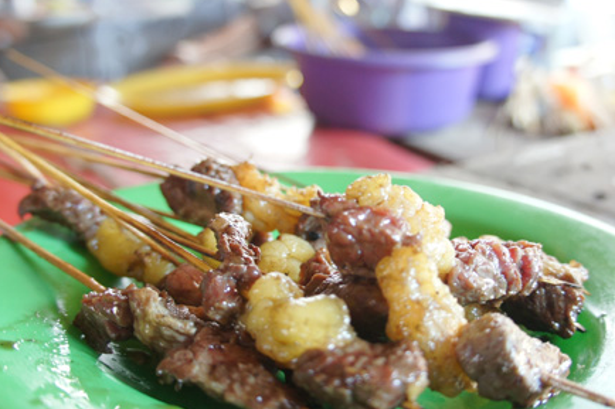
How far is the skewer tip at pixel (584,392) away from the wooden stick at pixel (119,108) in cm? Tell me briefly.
approx 21.8 centimeters
